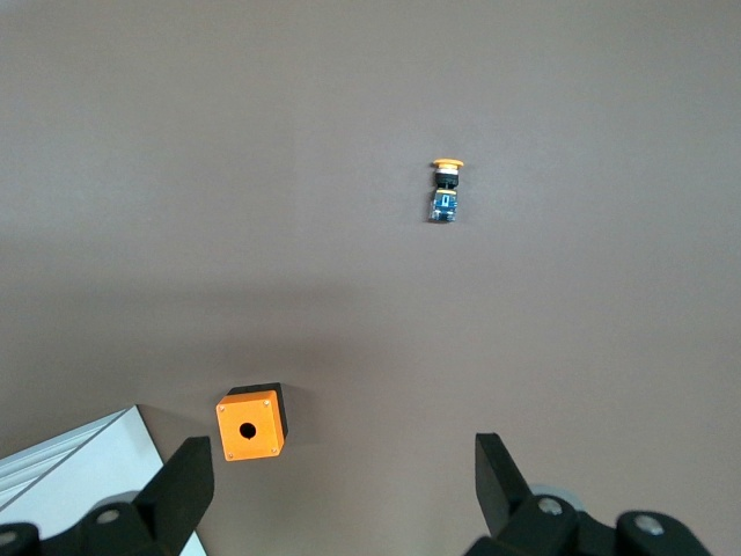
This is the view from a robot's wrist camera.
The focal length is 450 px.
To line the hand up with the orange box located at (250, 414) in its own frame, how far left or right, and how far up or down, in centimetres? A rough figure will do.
Left: 14 cm, down: 16 cm.
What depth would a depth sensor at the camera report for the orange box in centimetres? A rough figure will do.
57 cm.
